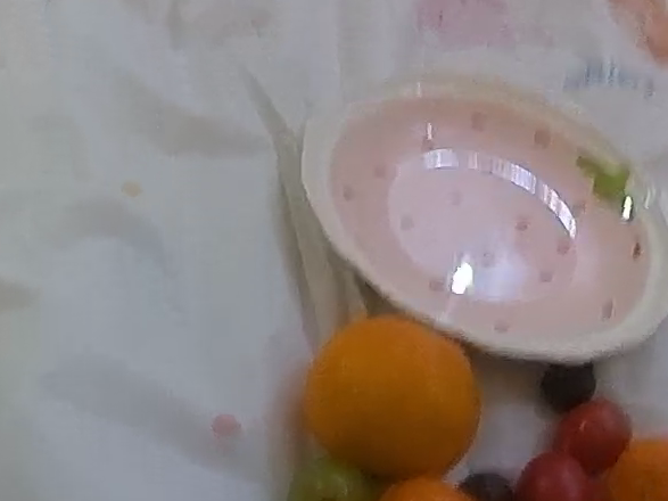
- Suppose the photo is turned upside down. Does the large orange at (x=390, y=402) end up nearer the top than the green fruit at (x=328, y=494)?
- No.
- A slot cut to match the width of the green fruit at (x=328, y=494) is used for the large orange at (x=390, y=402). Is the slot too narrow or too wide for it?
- Too narrow.
